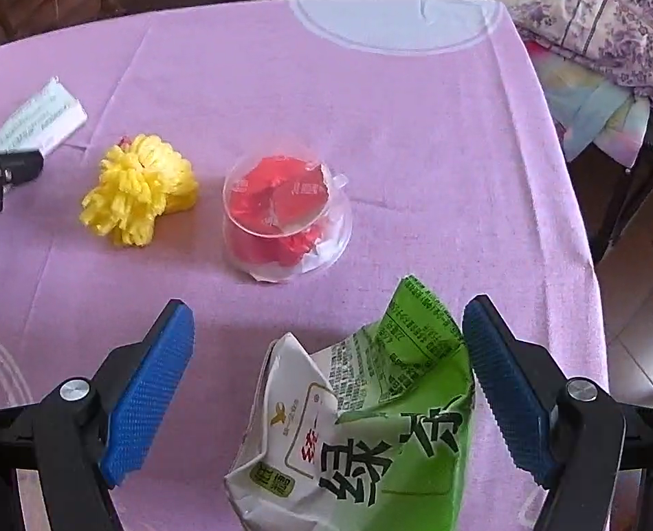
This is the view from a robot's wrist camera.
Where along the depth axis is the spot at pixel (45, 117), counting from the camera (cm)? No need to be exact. It's roughly 20 centimeters from the lens.
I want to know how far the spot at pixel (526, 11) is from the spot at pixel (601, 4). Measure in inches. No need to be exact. My estimate is 4 inches.
